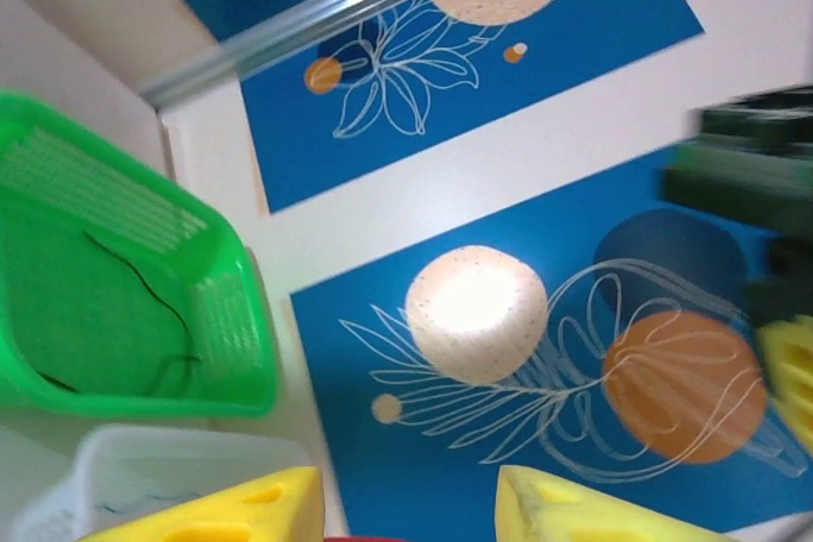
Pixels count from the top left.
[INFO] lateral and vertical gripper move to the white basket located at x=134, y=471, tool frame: left: 22.8 centimeters and down: 26.1 centimeters
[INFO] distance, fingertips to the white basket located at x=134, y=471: 43.9 centimeters
